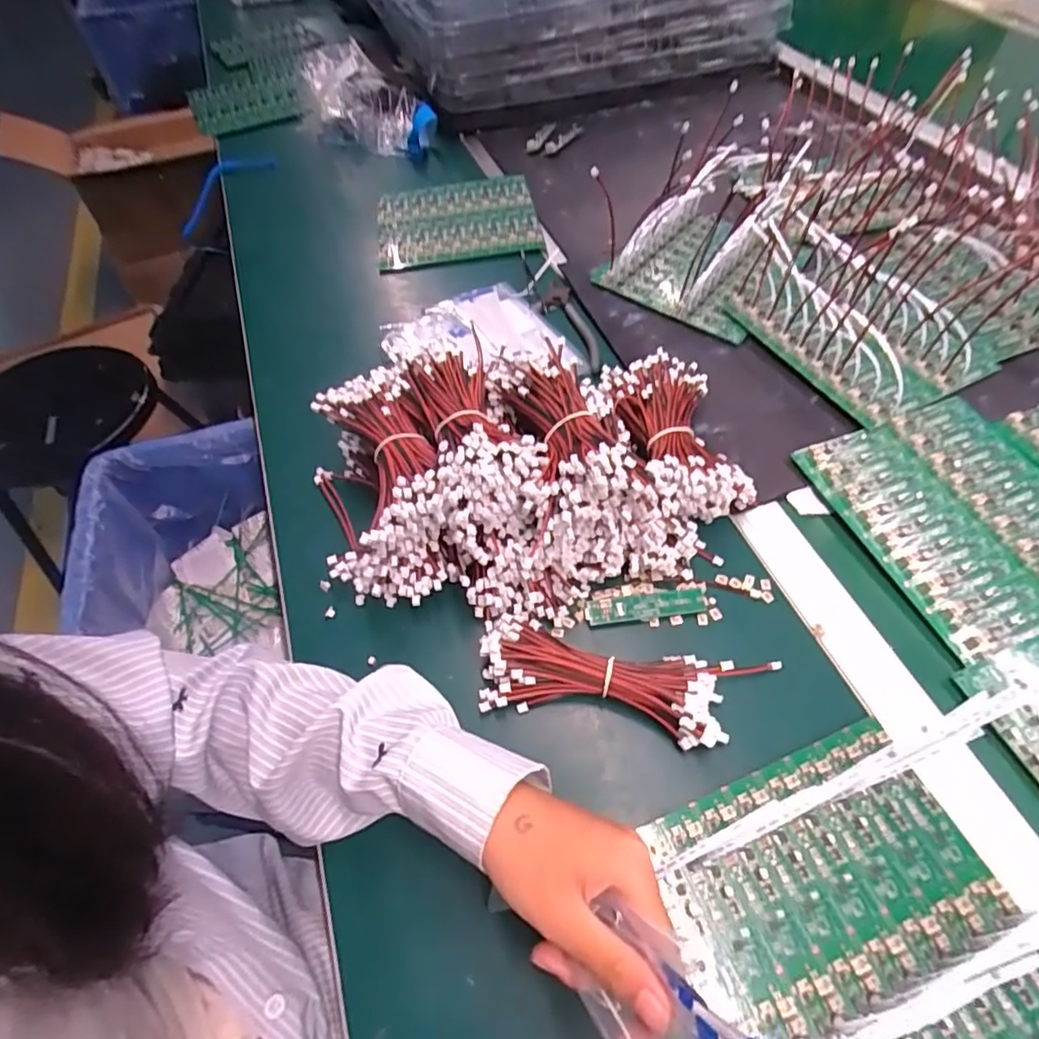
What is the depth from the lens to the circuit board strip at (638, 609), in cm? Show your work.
Edge pixels: (584, 614), (707, 598)
Actual span parallel to the image plane ≈ 9.0 cm
Span in the image = √((707 − 584)² + (614 − 598)²) = 124 px
Focal length ≈ 580 px
Distance = focal length × actual span / span in the image = 580 × 9.0 / 124 = 42.1 cm
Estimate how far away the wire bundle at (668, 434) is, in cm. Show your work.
Edge pixels: (640, 358), (728, 515)
Actual span parallel to the image plane ≈ 15.0 cm
Span in the image = √((728 − 640)² + (515 − 358)²) = 180 px
Distance = focal length × actual span / span in the image = 580 × 15.0 / 180 = 48.3 cm
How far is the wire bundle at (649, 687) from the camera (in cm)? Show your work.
Edge pixels: (491, 630), (777, 671)
Actual span parallel to the image plane ≈ 18.8 cm
Span in the image = √((777 − 491)² + (671 − 630)²) = 289 px
Distance = focal length × actual span / span in the image = 580 × 18.8 / 289 = 37.7 cm
